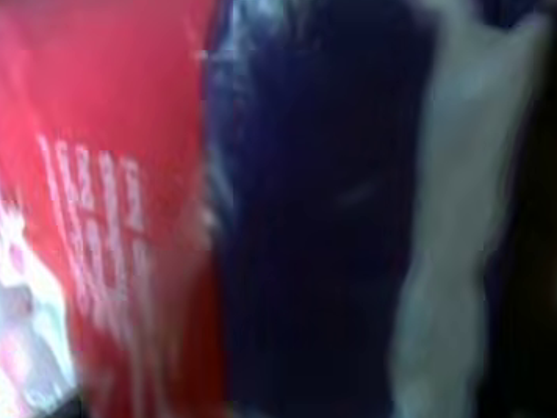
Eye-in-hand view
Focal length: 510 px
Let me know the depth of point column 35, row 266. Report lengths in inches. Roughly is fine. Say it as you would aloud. Three inches.
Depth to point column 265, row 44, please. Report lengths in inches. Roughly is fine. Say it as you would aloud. Two inches.
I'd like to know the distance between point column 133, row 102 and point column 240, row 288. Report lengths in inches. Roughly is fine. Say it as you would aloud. One inch.
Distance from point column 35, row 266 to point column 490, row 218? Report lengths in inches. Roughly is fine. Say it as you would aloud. Three inches.
